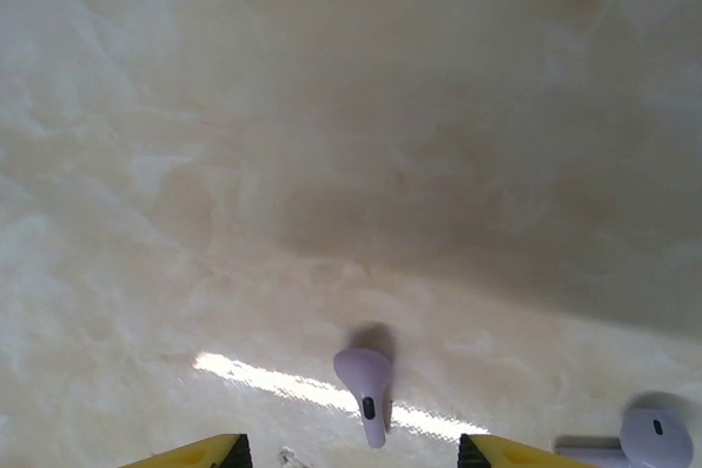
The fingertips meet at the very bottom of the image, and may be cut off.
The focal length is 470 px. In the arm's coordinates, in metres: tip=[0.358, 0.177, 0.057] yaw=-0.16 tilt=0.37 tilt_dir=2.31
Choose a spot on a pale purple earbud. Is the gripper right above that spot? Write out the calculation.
Pale purple earbud: pixel (364, 370)
Going straight down, the gripper lands at: (395, 376)
Offset right in the picture ≈ -0.009 m
Offset up in the picture ≈ 0.003 m
Picture right, in the arm's axes = (cos(yaw), sin(yaw)) = (cos(-0.16), sin(-0.16)) = (0.987, -0.159)
Picture up, in the arm's axes = (-sin(yaw), cos(yaw)) = (0.159, 0.987)
Move = offset right × picture right + offset up × picture up = -0.009 × (0.987, -0.159) + 0.003 × (0.159, 0.987) = (-0.008, 0.004) m
New position = tip + move = (0.358, 0.177) + (-0.008, 0.004) = (0.350, 0.181) m
Length of the move = √((-0.008)² + 0.004²) = 0.009 m
Lined up (within 0.02 m)? 0.009 < 0.02, so yes
